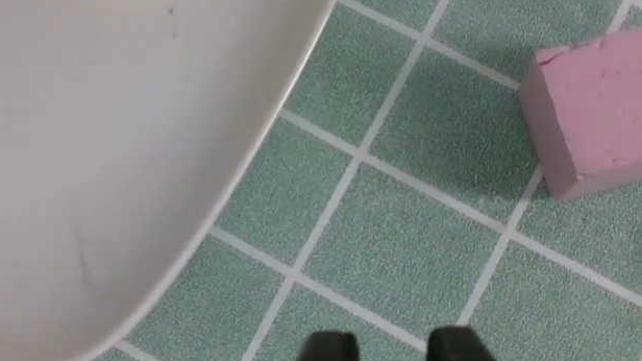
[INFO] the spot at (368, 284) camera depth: 27 centimeters
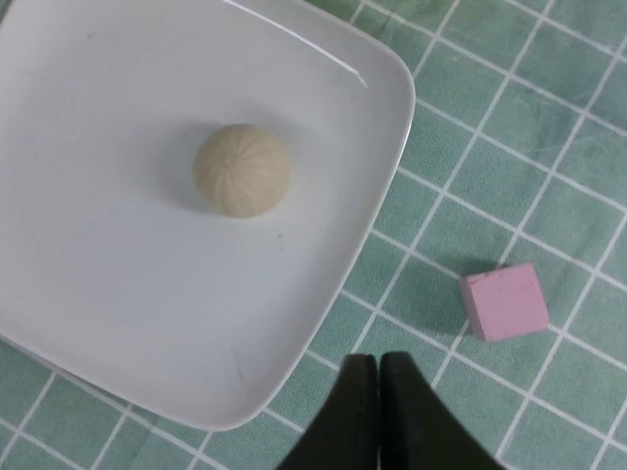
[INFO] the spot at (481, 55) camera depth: 34 centimeters
